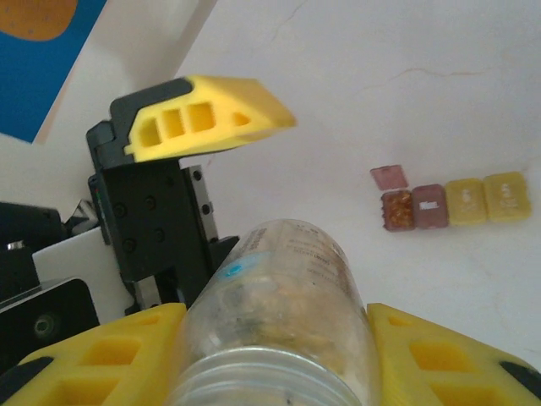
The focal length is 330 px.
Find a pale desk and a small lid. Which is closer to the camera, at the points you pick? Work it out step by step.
Pale desk: at (380, 76), depth: about 38.7 cm
Small lid: at (389, 177), depth: about 30.6 cm
Depths: 30.6 < 38.7
Closer to the camera: small lid
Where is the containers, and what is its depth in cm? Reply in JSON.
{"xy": [465, 204], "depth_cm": 28.5}
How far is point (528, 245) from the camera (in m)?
0.275
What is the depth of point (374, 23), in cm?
40.9
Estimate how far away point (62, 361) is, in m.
0.063
